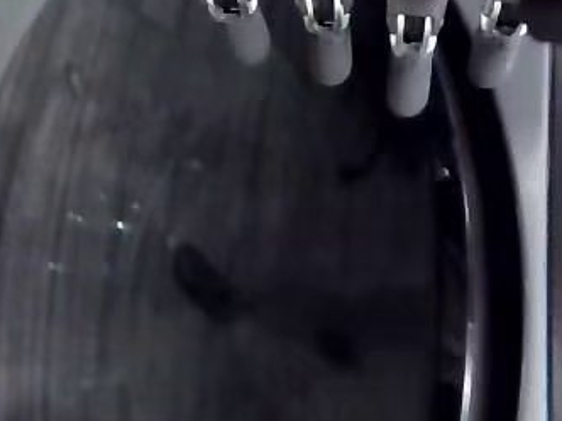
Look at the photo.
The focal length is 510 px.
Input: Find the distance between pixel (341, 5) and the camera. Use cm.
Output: 14 centimeters.
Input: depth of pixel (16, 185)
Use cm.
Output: 36 centimeters.
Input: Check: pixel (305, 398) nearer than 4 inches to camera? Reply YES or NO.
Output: NO.
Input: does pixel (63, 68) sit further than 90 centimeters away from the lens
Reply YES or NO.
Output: NO.
